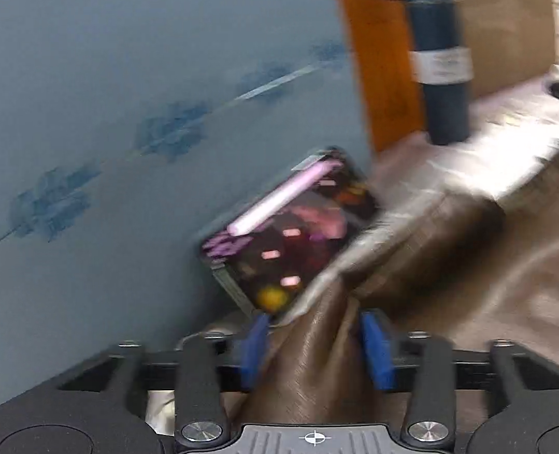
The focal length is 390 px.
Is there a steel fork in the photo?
No, there is no steel fork in the photo.

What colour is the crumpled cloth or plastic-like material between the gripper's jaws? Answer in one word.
Brown

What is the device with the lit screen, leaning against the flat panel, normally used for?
It looks like a phone, which is normally used for calls, messages and apps.

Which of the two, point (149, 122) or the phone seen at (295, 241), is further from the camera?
The phone seen at (295, 241) is further.

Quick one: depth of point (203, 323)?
25 cm from the camera.

